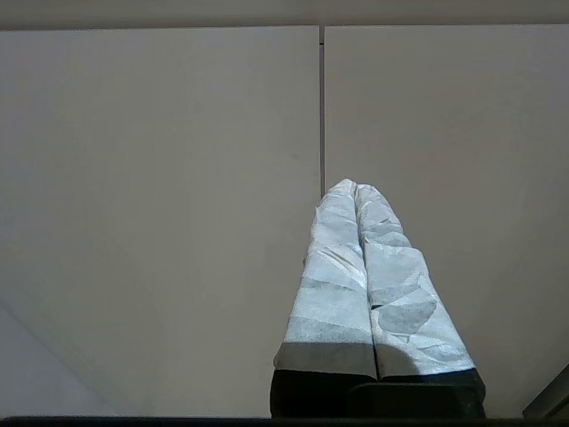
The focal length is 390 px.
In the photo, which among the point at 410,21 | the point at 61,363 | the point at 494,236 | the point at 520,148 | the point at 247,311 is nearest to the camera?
the point at 410,21

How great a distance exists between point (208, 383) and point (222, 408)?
0.432 feet

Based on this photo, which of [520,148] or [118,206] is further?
[118,206]

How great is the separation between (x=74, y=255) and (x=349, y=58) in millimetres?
425

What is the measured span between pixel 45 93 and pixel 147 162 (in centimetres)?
10.2

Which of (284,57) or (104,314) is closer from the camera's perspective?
(284,57)

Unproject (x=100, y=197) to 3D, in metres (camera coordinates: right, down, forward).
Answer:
(-0.203, -0.018, 0.448)

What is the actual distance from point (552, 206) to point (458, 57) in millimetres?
227

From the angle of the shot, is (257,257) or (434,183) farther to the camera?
(257,257)

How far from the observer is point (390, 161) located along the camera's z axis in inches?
15.06

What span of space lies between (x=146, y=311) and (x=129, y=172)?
0.272m

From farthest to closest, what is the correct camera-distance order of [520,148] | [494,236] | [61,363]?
[61,363] → [494,236] → [520,148]

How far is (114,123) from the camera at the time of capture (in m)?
0.380

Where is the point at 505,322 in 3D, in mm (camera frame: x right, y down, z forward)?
(355, 176, 583)

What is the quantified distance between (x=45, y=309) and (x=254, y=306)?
0.320 meters

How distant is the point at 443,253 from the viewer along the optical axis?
47.6cm

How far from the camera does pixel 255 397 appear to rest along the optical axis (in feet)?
2.688

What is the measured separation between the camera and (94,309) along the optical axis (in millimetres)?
611

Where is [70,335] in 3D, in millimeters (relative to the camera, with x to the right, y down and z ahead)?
(-354, 205, 671)

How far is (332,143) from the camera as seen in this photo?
0.373 metres

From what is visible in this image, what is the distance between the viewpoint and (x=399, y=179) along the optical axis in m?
0.399

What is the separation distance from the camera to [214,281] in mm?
544

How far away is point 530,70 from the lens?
30.9 cm
